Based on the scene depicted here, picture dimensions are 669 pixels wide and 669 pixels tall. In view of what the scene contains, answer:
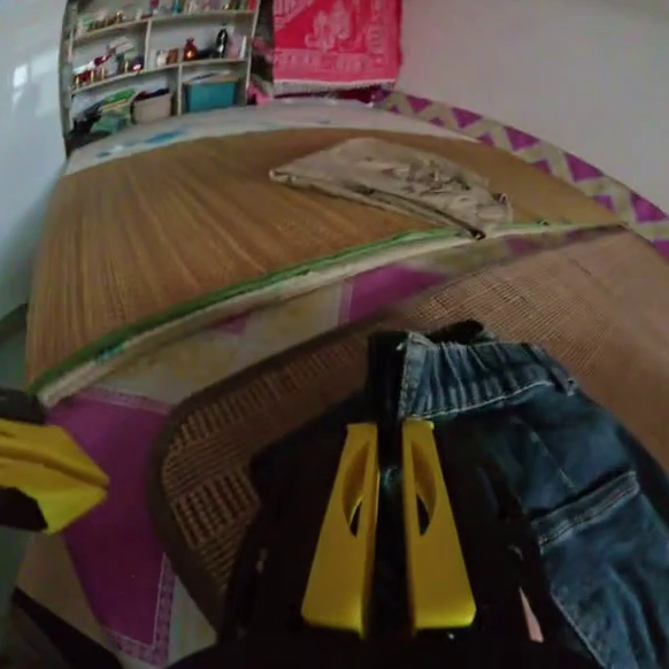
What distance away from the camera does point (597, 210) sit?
1.15 meters

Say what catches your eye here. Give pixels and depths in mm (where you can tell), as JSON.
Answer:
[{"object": "blue jeans", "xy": [577, 517]}, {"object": "pale folded garment", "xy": [393, 184], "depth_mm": 636}]

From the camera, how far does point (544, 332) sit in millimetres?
403

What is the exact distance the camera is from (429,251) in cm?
52.0

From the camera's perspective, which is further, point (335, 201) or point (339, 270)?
point (335, 201)

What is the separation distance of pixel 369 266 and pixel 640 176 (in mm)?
1780

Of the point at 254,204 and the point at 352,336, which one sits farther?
the point at 254,204

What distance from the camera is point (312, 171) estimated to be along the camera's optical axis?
65.4 centimetres

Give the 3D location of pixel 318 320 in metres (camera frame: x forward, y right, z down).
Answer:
(0.368, -0.017, -0.016)

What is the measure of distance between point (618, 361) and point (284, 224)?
1.860 ft

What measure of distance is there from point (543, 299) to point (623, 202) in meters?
1.51

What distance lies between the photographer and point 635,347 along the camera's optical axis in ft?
1.39

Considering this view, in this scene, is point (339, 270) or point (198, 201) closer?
point (339, 270)

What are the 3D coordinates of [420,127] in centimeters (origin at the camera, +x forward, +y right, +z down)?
(171.8, 42.3, -122.6)

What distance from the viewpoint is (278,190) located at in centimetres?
64.0

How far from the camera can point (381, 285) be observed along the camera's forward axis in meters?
0.43

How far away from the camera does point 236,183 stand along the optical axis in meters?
0.68

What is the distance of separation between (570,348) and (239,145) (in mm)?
1053
